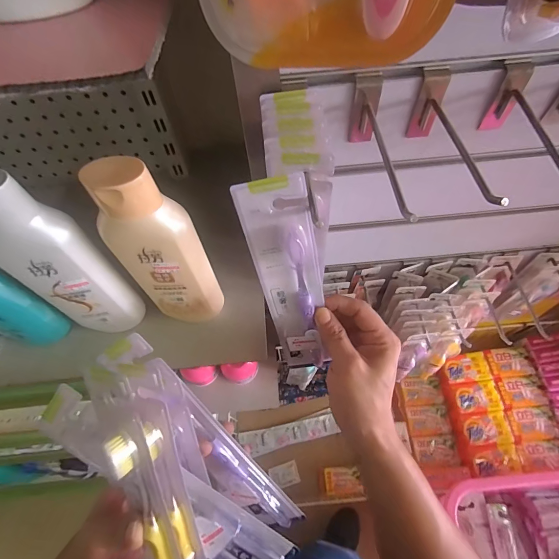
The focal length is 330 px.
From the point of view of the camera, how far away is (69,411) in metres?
0.28

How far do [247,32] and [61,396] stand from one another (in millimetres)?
293

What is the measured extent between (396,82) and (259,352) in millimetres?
305

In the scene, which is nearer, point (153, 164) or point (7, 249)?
point (7, 249)

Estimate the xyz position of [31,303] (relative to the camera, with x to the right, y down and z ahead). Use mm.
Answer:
(-257, 25, 348)

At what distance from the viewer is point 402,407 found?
0.82 m

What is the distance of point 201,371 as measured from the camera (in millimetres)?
612

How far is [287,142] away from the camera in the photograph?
25.6cm

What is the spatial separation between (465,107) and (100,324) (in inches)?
17.57

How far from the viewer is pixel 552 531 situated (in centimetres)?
72.9

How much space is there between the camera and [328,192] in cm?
27.4

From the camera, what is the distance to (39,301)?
35.5cm

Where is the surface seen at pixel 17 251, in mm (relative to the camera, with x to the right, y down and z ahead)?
(-209, -23, 269)

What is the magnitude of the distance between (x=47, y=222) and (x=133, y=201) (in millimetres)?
84

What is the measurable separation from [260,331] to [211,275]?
95 mm

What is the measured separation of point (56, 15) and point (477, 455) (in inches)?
37.59

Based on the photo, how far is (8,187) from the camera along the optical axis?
23.5cm

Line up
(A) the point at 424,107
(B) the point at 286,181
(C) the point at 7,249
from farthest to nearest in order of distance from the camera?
(A) the point at 424,107, (C) the point at 7,249, (B) the point at 286,181

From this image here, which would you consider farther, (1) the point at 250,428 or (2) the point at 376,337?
(1) the point at 250,428

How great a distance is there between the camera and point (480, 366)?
81.6 cm

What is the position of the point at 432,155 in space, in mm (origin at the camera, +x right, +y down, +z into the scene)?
(170, -137, 361)

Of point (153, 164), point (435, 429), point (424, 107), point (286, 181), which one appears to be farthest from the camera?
point (435, 429)

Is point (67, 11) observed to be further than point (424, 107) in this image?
No
